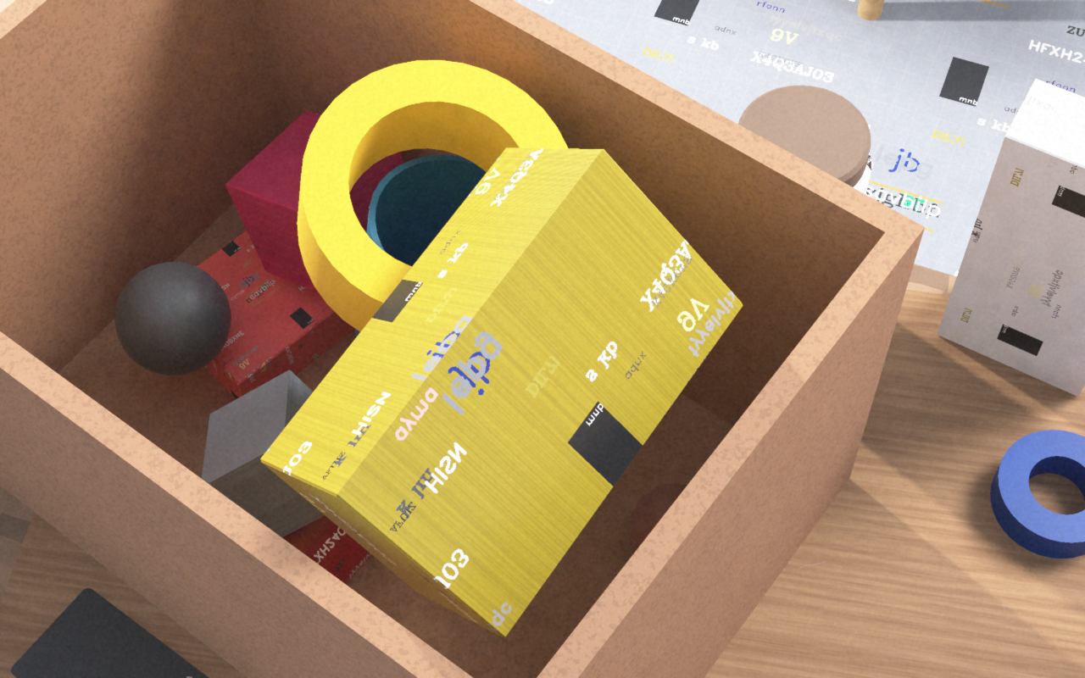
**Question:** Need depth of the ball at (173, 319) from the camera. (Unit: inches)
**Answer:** 31.1

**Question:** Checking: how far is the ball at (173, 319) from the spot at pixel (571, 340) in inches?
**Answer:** 10.6

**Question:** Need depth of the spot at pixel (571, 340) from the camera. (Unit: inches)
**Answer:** 23.4

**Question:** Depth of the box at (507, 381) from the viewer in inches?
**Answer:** 23.0

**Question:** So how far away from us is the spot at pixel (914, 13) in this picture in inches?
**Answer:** 75.7

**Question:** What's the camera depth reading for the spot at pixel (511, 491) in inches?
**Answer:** 23.2

